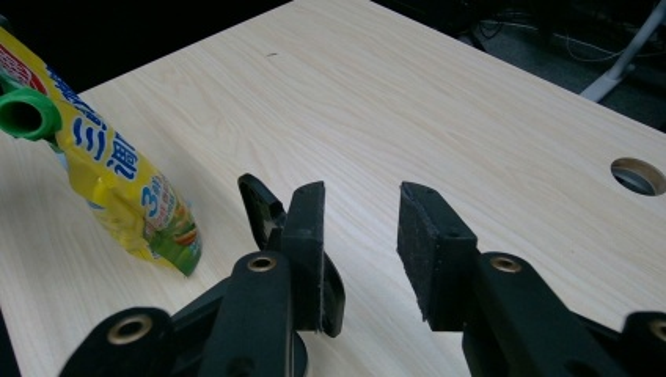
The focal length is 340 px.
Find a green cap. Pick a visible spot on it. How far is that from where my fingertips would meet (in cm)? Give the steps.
Where the fingertips would meet: at (359, 208), depth ≈ 11.2 cm
Green cap: at (30, 121), depth ≈ 14.8 cm
Forward = object depth - fingertip depth = 14.8 - 11.2 = 3.6 cm
Right of the fingertips ≈ -14.1 cm
Down from the fingertips ≈ -3.5 cm
Total distance = √(forward² + right² + down²) = √(3.6² + (-14.1)² + (-3.5)²) = 15.0 cm
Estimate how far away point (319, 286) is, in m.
0.08
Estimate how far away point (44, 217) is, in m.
0.33
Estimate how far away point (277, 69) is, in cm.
46.8
